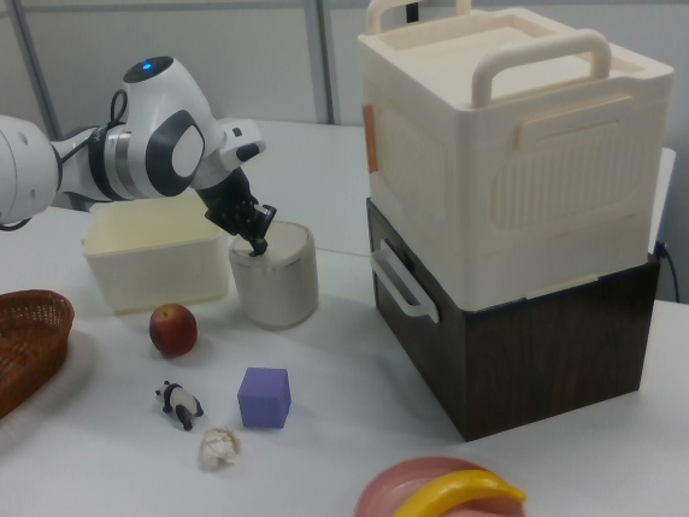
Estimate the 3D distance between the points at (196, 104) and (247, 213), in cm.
19.9
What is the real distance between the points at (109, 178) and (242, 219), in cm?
24.1
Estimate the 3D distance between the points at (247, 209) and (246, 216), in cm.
2.0
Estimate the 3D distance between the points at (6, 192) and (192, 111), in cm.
32.4
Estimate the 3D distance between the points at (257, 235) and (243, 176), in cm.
10.5
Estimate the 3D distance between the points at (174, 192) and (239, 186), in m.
0.15
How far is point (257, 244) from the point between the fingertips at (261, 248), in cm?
2.6
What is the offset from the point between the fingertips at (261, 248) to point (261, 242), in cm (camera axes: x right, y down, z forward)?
0.1, -0.8, -2.6
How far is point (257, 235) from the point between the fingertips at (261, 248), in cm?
5.5
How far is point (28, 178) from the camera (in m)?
0.69
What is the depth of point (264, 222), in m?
1.08
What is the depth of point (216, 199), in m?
1.05
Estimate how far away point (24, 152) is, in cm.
68.9
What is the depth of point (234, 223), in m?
1.12
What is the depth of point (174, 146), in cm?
88.7
